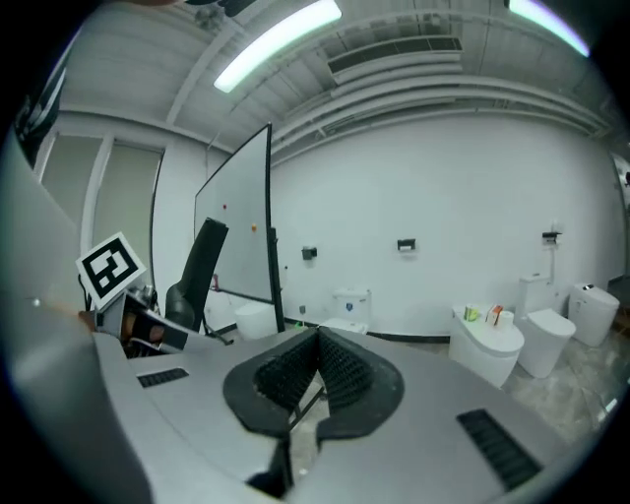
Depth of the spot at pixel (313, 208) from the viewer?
About 1.96 m.

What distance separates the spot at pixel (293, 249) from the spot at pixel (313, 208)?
About 0.65 m.

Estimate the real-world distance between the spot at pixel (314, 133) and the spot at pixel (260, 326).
About 2.77 m.

